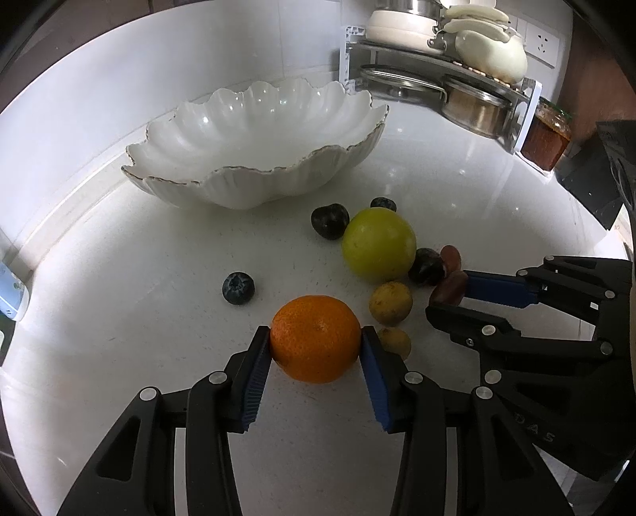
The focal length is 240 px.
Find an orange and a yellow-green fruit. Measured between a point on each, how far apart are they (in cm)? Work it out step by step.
Orange: pixel (314, 337), depth ≈ 10.2 cm
Yellow-green fruit: pixel (378, 241), depth ≈ 13.7 cm
Difference in the image plane ≈ 5.9 cm
Depth difference = 13.7 − 10.2 = 3.5 cm
Total distance = √(difference in the image plane² + depth difference²) = √(5.9² + 3.5²) = 6.9 cm
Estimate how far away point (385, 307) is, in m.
0.136
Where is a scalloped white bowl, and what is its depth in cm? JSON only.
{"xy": [257, 145], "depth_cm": 27.5}
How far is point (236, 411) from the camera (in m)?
0.064
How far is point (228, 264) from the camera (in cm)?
17.9
